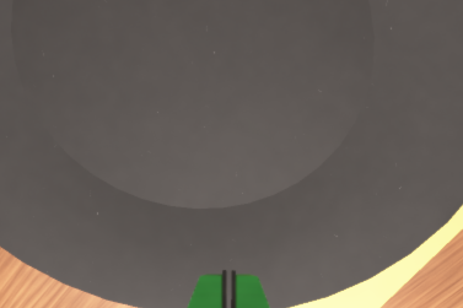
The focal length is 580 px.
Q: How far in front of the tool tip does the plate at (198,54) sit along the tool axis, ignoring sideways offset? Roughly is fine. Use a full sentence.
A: Looking down the gripper's axis, the fingertips are behind the plate by 0.14 m.
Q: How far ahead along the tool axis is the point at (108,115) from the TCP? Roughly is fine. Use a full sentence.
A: The point at (108,115) lies ahead of the gripper tips, along the gripper axis, by 0.15 m.
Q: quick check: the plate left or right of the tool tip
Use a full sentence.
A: To bring the tool in line with the plate, nudge it left.
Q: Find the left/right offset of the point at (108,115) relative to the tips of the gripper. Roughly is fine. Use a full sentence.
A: Measured left/right from the fingertips, the point at (108,115) sits 0.05 m to the left.
